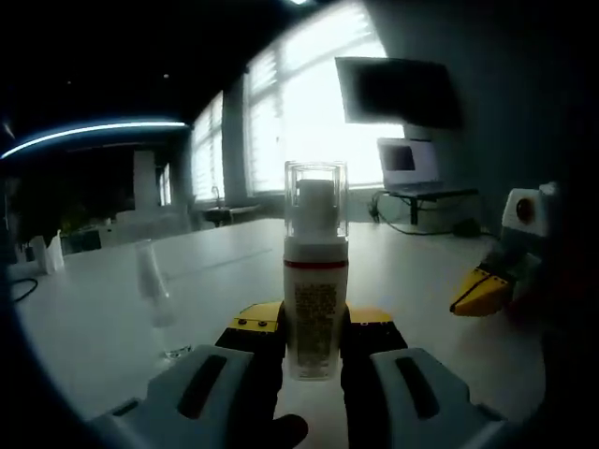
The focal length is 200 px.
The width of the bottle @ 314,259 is 27 millimeters.
